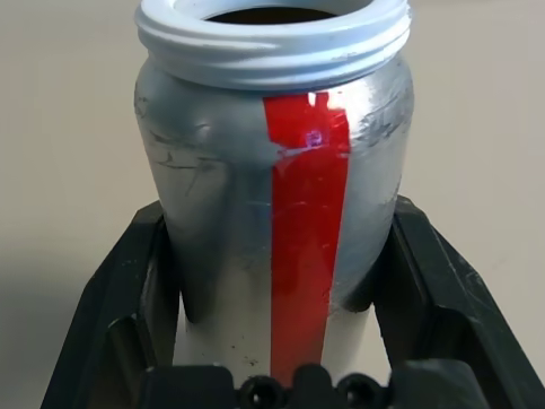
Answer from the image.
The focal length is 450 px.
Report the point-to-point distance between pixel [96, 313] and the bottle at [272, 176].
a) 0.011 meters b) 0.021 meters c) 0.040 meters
c)
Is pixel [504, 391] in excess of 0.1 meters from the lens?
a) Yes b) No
b)
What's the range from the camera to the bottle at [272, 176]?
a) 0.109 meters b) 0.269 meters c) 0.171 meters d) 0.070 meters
d)
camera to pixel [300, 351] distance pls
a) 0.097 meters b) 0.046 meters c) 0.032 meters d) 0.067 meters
a)
